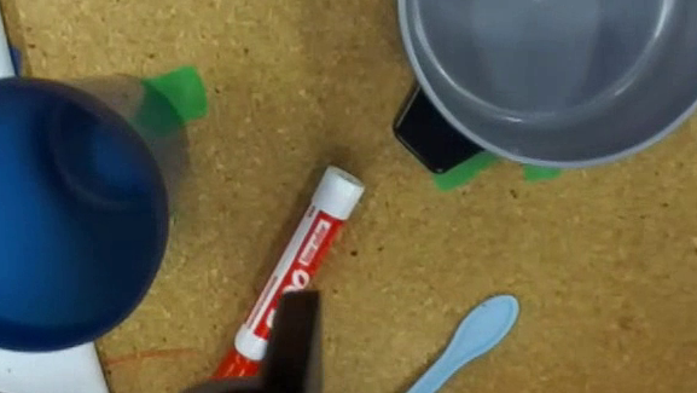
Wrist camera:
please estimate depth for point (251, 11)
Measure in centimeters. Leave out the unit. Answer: 37.3
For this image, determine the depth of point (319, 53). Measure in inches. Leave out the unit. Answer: 14.9
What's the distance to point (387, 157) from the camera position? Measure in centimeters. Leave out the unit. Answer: 38.8
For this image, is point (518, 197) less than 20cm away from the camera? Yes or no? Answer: No
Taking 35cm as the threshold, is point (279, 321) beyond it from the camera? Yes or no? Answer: No
